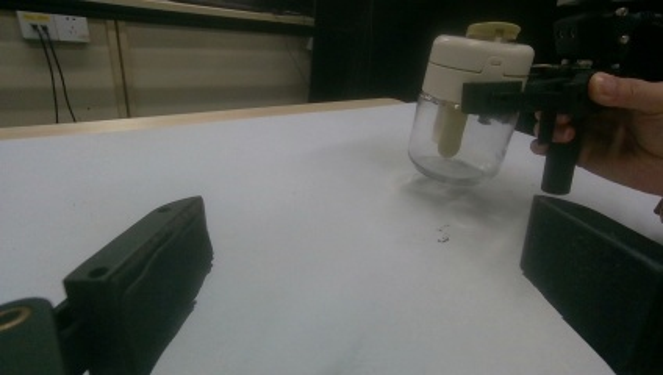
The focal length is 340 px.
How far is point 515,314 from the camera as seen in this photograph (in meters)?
0.210

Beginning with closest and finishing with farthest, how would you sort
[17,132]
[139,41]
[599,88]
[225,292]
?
[225,292], [599,88], [17,132], [139,41]

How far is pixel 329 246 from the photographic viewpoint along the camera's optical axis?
24.4cm

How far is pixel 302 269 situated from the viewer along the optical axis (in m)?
0.219

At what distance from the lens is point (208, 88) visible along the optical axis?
1.533m

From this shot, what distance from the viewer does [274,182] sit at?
0.315 meters

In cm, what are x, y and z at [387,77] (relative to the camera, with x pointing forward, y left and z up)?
(135.3, -22.0, 44.2)

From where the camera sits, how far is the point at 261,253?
0.226 meters

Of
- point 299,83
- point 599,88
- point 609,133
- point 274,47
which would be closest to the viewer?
point 599,88

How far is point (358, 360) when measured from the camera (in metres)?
0.167

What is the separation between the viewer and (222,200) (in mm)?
277

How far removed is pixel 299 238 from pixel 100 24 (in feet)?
4.495

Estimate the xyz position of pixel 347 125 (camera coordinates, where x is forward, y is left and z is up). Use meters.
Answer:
(0.498, -0.023, 0.091)

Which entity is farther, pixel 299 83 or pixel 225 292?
pixel 299 83

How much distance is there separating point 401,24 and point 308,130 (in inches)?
39.77

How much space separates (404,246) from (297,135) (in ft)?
0.756

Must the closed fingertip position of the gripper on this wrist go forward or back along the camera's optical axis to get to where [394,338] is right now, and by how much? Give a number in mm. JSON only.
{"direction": "forward", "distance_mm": 68}

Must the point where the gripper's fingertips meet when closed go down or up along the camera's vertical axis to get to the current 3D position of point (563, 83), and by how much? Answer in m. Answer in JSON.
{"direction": "up", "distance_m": 0.081}

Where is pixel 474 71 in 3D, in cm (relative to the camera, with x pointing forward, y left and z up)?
(25.9, -10.9, 9.0)

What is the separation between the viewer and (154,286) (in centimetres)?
6.6

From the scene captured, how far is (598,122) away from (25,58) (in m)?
1.494

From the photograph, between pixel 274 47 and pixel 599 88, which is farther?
pixel 274 47

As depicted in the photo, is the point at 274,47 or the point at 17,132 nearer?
the point at 17,132

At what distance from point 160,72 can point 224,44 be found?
29.9 centimetres

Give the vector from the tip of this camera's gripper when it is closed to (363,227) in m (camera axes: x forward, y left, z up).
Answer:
(0.157, -0.016, -0.024)

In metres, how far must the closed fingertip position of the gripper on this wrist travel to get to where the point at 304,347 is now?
0.094

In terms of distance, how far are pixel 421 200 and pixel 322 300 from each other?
16.6 centimetres
